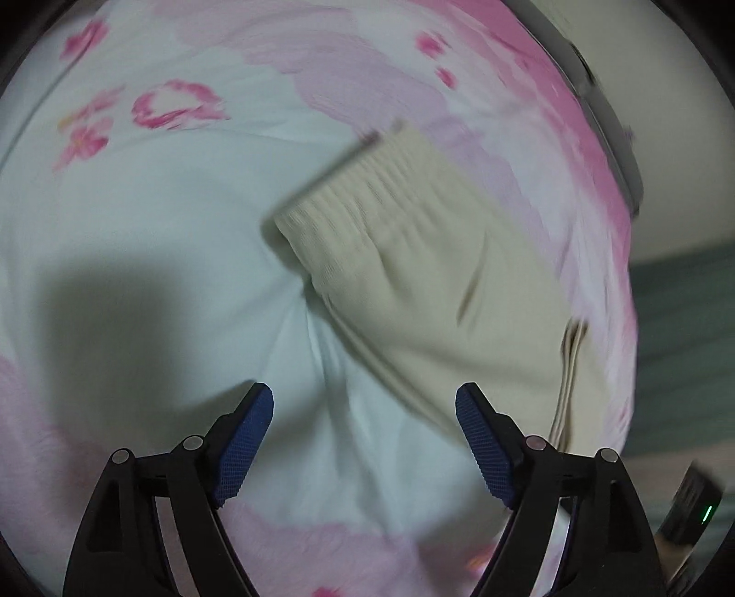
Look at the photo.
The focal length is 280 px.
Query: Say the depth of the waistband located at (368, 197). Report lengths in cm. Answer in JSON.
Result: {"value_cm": 14.1}
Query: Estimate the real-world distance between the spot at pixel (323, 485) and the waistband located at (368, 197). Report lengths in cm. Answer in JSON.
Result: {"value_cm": 15.9}
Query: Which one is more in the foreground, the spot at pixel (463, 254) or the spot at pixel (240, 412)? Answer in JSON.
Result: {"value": "spot at pixel (240, 412)"}
